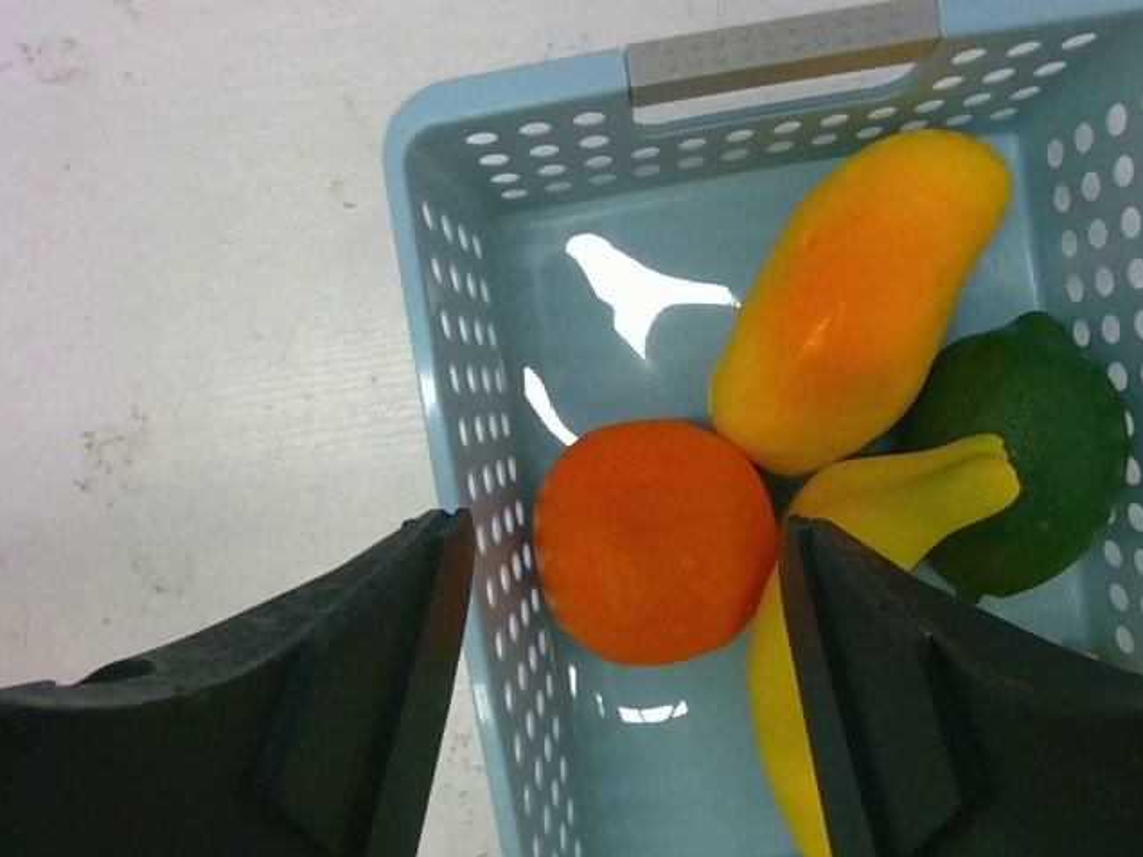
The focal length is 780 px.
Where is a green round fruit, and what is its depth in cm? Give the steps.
Pixel: (1025, 451)
Edge pixels: (982, 333), (1054, 578)
Size in the image = sqrt((1054 - 982)^2 + (578 - 333)^2) = 255 px
Actual size ≈ 7.8 cm
Distance from the camera = focal length * actual size / size in the image = 780 * 7.8 / 255 = 23.9 cm
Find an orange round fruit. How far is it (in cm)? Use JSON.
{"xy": [653, 541], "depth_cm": 21.2}
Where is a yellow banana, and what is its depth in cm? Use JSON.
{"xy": [890, 512], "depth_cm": 20.7}
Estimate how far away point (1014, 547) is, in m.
0.233
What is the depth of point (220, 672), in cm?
7.0
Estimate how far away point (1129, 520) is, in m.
0.257
